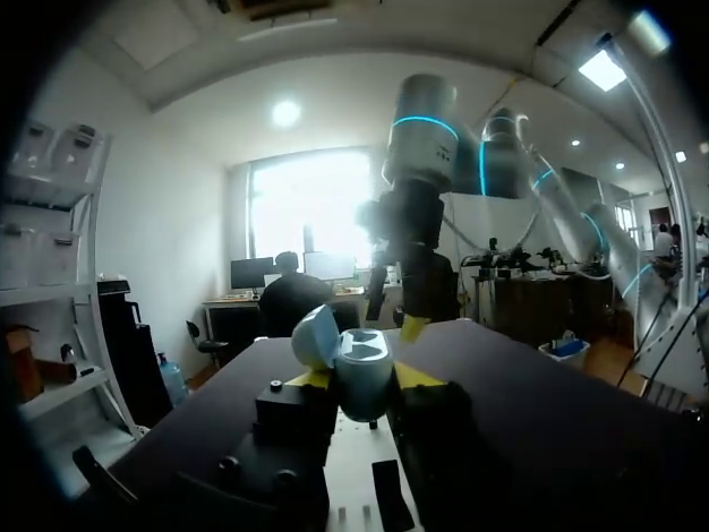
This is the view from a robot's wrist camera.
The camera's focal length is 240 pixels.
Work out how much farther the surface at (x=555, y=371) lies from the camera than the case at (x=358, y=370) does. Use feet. about 0.6 feet
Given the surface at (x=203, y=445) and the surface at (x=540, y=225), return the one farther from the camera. the surface at (x=540, y=225)
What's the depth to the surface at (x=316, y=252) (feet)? about 8.1 feet
